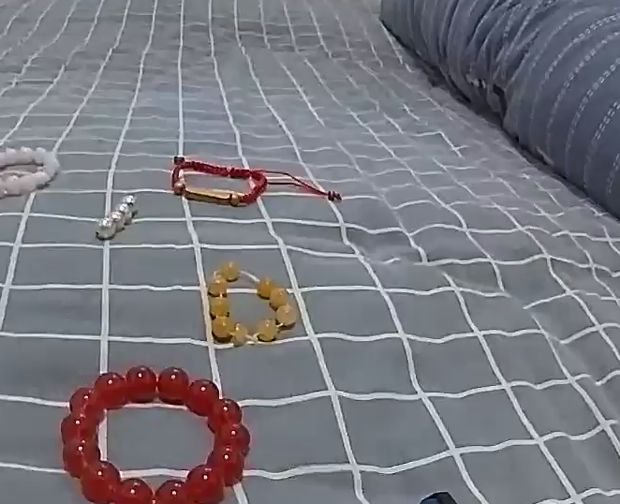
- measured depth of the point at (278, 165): 460 millimeters
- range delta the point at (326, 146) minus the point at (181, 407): 301 millimeters
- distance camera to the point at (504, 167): 595 millimeters
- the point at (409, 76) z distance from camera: 935 millimeters
